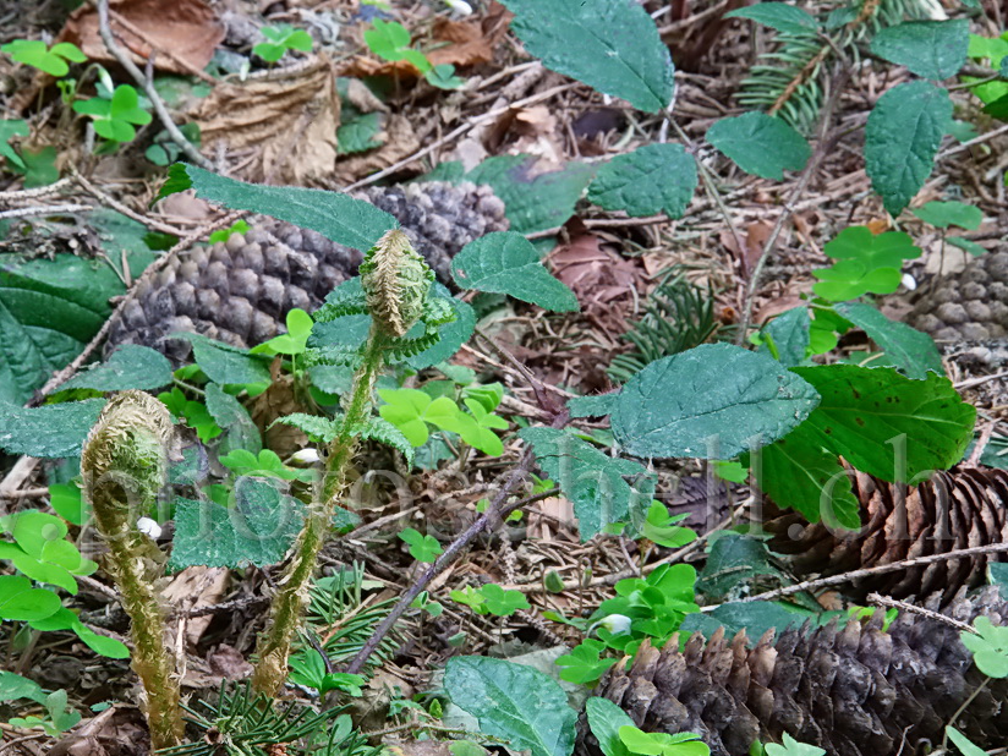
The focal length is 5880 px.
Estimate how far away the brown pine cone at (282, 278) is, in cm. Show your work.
Edges: (108, 336), (504, 205)
Actual size ≈ 14.4 cm
Size in the image = sqrt((504 - 108)^2 + (336 - 205)^2) = 417 px
Depth = focal length * actual size / size in the image = 5880 * 14.4 / 417 = 203.1 cm
